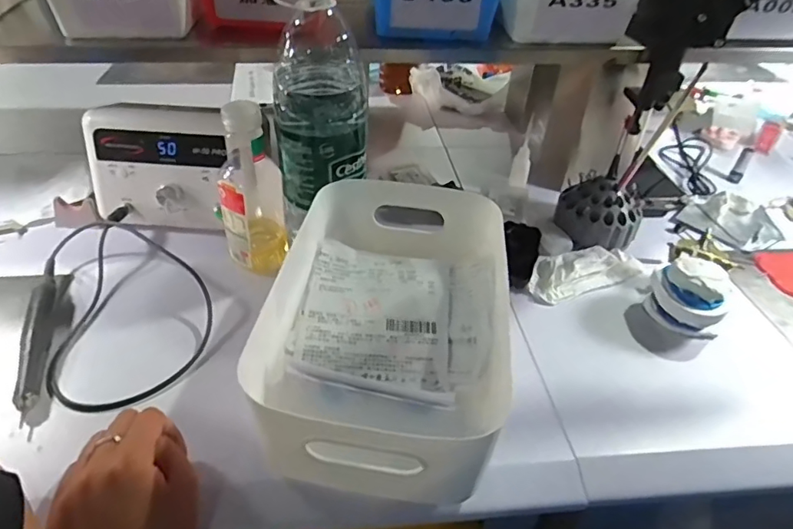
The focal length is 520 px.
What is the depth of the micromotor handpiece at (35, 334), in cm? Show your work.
Edges: (49, 261), (22, 427)
Physical span ≈ 17.1 cm
Span in pixels = √((49 - 22)² + (427 - 261)²) = 168 px
Depth = focal length · physical span / span in pixels = 520 · 17.1 / 168 = 52.9 cm
